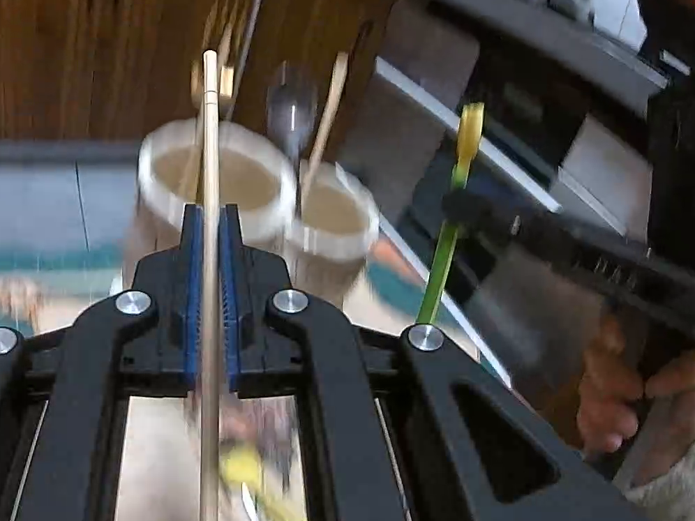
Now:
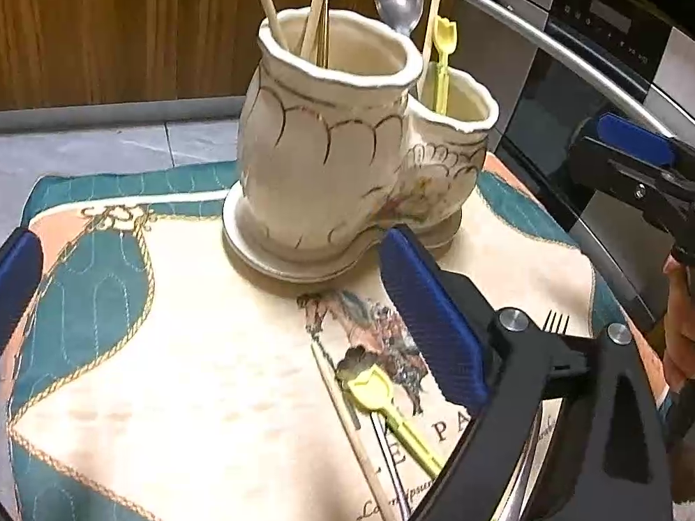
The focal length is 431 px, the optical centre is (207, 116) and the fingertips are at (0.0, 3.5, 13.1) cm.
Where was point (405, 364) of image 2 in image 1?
[277, 453]
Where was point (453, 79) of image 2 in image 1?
[338, 185]
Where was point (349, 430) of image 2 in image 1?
[220, 501]
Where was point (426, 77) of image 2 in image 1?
[309, 190]
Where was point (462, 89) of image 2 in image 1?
[342, 199]
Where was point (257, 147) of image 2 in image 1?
[132, 256]
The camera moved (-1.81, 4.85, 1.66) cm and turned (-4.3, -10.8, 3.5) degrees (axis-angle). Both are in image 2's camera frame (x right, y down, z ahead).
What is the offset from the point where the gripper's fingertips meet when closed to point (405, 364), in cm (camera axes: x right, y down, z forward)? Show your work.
Match in image 1: (277, 453)
Lens distortion: too large to triangulate
Estimated depth: about 20.6 cm
Right of the camera: about 11.9 cm
Down from the camera: about 14.8 cm
From the fingertips = (right, down, depth) - fingertips = (11.9, 14.8, 20.6) - (0.0, 3.5, 13.1) = (11.9, 11.3, 7.5) cm
If I closed now, would that point be between the fingertips? no
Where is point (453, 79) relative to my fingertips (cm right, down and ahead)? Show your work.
Match in image 1: (338, 185)
Lens distortion: too large to triangulate
Estimated depth: about 26.5 cm
Right of the camera: about 17.2 cm
Down from the camera: about -2.6 cm
From the fingertips = (right, down, depth) - fingertips = (17.2, -2.6, 26.5) - (0.0, 3.5, 13.1) = (17.2, -6.1, 13.4) cm
If I closed now, would that point be between the fingertips? no
